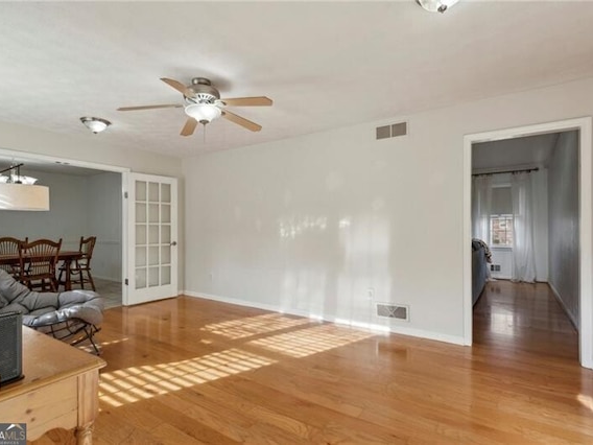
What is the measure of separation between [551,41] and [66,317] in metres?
4.37

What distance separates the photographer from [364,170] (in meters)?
3.93

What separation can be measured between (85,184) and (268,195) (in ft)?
18.6

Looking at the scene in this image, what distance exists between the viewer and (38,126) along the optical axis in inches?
157

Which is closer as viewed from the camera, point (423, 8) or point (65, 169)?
point (423, 8)

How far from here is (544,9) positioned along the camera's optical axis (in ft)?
6.19

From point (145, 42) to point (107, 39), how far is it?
244 mm

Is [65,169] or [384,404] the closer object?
[384,404]

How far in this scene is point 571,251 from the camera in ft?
13.8

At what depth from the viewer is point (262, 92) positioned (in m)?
2.99

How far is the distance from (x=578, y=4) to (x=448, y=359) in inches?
108

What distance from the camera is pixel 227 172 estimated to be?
17.2 feet

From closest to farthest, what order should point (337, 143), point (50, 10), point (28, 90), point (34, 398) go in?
1. point (34, 398)
2. point (50, 10)
3. point (28, 90)
4. point (337, 143)

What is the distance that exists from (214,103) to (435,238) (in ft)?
8.52

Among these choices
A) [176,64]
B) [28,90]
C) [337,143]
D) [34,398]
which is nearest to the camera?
[34,398]

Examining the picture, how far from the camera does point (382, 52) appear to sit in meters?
2.33

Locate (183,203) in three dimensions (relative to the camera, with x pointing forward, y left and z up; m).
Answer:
(5.83, 2.06, 0.35)

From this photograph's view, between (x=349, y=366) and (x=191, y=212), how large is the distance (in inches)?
158

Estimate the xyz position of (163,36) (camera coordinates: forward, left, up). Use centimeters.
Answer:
(210, 87, 122)

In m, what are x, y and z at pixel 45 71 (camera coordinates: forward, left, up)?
(2.58, 2.02, 1.21)

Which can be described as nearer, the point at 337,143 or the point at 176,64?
the point at 176,64

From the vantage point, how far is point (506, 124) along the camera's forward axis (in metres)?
3.12

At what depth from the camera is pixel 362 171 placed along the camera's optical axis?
12.9 feet
